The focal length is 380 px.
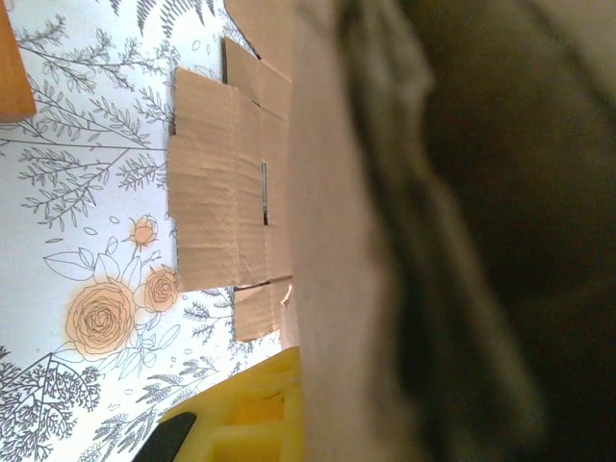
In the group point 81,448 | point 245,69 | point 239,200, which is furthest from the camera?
point 245,69

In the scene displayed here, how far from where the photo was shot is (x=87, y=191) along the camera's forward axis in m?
0.20

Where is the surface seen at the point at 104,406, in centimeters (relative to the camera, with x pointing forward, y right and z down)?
(19.9, -11.1, 9.4)

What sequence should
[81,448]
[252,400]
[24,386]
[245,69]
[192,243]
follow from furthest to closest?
[245,69]
[192,243]
[81,448]
[24,386]
[252,400]

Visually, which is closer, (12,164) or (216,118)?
(12,164)

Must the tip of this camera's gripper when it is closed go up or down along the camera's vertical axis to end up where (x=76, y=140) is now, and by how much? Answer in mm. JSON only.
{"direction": "up", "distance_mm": 82}

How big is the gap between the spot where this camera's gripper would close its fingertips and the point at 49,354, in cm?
15.4

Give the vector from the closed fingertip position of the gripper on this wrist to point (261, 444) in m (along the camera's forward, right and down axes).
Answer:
(-0.036, -0.009, -0.002)

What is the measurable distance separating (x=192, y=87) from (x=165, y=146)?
0.05 m

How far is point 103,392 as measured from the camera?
0.654ft

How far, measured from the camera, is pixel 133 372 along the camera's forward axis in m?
0.22

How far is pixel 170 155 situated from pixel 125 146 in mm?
33

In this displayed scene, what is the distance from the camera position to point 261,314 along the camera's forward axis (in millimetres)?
329

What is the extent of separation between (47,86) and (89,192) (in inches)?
2.16

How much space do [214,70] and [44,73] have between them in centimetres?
13.5

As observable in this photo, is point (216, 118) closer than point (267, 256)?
Yes

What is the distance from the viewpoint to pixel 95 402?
0.20 m

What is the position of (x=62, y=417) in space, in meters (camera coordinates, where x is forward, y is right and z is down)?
(0.180, -0.121, 0.090)

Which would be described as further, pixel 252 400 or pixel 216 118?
pixel 216 118

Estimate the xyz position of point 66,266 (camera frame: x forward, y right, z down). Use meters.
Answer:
(0.187, -0.123, 0.017)

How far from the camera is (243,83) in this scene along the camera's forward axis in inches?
12.90

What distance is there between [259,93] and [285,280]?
178 mm

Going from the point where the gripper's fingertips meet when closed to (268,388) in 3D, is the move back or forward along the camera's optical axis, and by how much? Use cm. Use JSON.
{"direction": "back", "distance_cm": 2.2}

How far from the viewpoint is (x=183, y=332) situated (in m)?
0.25

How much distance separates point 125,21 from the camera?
8.91 inches

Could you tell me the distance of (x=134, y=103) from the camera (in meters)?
0.23

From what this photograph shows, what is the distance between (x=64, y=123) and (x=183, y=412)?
0.607 feet
